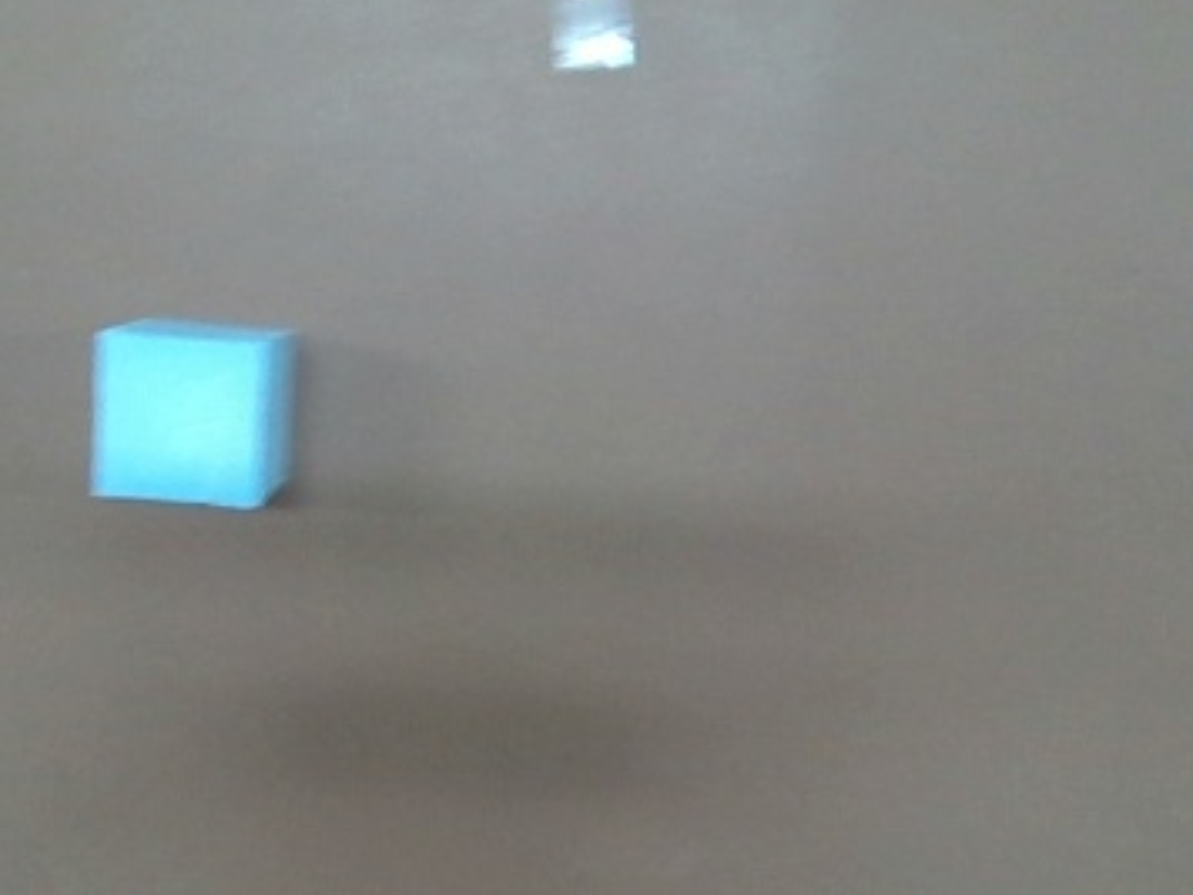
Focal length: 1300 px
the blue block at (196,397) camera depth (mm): 472
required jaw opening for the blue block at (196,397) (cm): 7.2
